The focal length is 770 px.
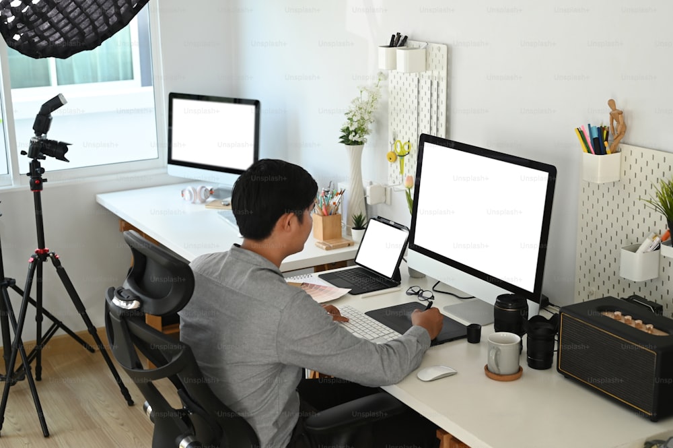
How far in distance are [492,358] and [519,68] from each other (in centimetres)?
91

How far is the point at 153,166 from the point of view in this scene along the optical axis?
3.95 metres

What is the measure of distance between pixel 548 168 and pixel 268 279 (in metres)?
0.74

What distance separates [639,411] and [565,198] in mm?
744

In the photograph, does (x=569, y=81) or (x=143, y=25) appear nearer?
(x=569, y=81)

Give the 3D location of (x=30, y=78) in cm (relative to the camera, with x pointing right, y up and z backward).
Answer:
(-142, 68, -358)

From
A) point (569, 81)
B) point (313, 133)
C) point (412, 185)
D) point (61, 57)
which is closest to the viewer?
point (61, 57)

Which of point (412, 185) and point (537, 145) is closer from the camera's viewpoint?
point (537, 145)

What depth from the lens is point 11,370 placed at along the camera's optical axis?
3.18 metres

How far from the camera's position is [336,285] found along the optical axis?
8.24 ft

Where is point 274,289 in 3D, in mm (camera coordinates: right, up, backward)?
(-134, -142, -1678)

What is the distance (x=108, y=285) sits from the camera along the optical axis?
12.7ft

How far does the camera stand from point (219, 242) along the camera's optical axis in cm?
290

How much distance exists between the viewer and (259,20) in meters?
3.62

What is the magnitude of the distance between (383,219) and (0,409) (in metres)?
1.75

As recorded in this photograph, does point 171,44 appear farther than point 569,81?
Yes

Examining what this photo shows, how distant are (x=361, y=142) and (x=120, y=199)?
1.34 metres

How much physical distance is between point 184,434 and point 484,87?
137 cm

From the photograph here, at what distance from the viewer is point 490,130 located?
241 centimetres

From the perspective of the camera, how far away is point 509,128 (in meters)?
2.34

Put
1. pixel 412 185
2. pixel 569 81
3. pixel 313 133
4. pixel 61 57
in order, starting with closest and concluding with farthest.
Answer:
1. pixel 61 57
2. pixel 569 81
3. pixel 412 185
4. pixel 313 133

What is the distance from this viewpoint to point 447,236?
226 centimetres

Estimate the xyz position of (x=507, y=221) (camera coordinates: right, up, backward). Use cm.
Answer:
(45, 1, -203)
